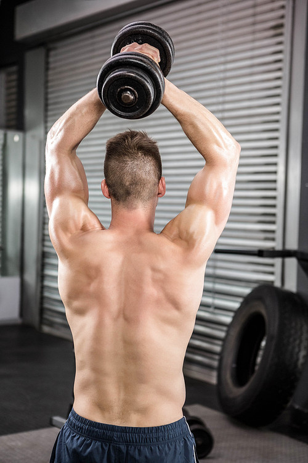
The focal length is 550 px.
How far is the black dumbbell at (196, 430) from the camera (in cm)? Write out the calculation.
Edges: (183, 407), (200, 459)
Actual size: about 25.4 cm
Apparent size = sqrt((200 - 183)^2 + (459 - 407)^2) = 55 px
Distance from the camera = focal length * actual size / apparent size = 550 * 25.4 / 55 = 254.0 cm
